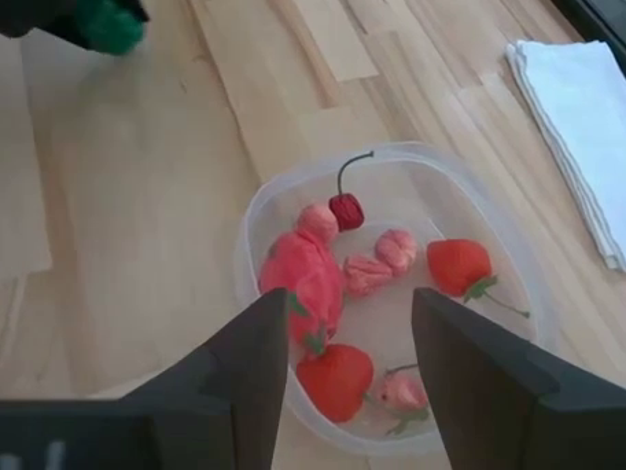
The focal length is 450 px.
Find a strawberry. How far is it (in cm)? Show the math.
Location: (335, 374)
Edge pixels: (310, 399), (371, 361)
Apparent size = sqrt((371 - 310)^2 + (399 - 361)^2) = 72 px
True size ≈ 3.7 cm
Depth = focal length * true size / apparent size = 450 * 3.7 / 72 = 23.1 cm
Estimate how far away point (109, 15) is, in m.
0.30
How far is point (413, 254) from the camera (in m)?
0.28
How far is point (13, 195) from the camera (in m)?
0.28
